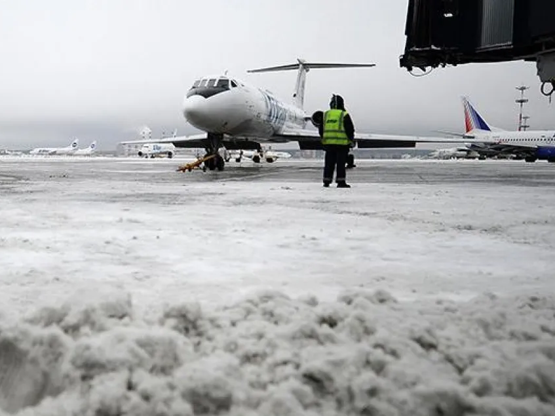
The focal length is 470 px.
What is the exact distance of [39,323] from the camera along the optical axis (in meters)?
1.38

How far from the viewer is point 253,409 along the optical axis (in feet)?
3.32

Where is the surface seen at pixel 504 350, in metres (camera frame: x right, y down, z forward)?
(0.60, 0.38, 1.24)

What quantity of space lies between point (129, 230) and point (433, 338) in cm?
251

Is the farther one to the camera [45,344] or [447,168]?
[447,168]

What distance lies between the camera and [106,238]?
9.69ft

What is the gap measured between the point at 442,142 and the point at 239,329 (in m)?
17.6

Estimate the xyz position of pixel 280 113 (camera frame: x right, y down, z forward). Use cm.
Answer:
(9, -363, 1778)

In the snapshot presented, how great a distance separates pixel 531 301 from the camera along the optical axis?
1635 mm

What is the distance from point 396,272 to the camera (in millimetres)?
2135

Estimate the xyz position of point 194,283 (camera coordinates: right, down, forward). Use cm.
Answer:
(-34, 31, 189)

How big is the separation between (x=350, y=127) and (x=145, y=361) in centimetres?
721

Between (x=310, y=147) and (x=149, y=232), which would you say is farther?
(x=310, y=147)

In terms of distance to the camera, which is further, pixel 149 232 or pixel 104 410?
pixel 149 232

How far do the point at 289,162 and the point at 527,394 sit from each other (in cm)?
3459

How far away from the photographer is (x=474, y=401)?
3.33 feet

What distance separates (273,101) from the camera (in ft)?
55.4

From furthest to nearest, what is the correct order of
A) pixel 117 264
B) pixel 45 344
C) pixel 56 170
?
pixel 56 170, pixel 117 264, pixel 45 344

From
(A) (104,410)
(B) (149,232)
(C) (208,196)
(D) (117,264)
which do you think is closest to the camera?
(A) (104,410)

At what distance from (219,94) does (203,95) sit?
446mm

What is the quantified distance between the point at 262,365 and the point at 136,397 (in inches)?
12.3

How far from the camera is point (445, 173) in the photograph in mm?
14246

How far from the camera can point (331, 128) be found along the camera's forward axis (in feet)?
26.6
